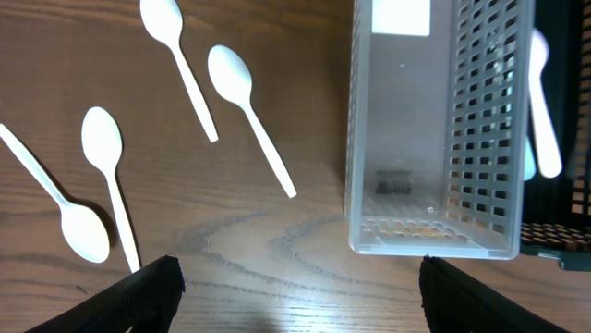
[request] Describe the move, relative to the hand, that would put the fingertips at the white spoon at (228, 70). Report lengths in metres.
[reply] left: 0.069 / up: 0.027 / forward: 0.239
